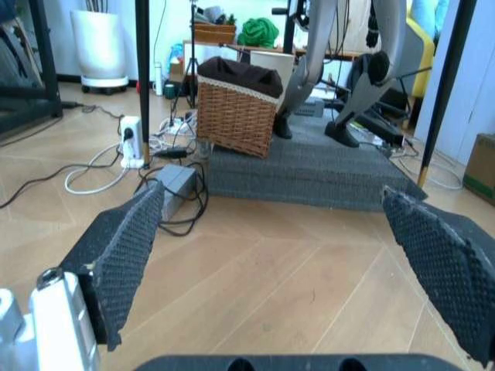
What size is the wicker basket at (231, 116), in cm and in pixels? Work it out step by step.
Real size ≈ 28.3 cm
Endpoints: (198, 107), (271, 127)
Size in the image = sqrt((271 - 198)^2 + (127 - 107)^2) = 76 px
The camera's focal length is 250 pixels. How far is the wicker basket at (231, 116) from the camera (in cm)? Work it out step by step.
Distance from the camera = focal length * real size / size in the image = 250 * 28.3 / 76 = 93.1 cm
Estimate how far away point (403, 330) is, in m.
0.576
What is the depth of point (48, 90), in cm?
155.1
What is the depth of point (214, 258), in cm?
71.6
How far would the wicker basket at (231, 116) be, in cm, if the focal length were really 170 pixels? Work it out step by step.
Distance from the camera = focal length * real size / size in the image = 170 * 28.3 / 76 = 63.3 cm
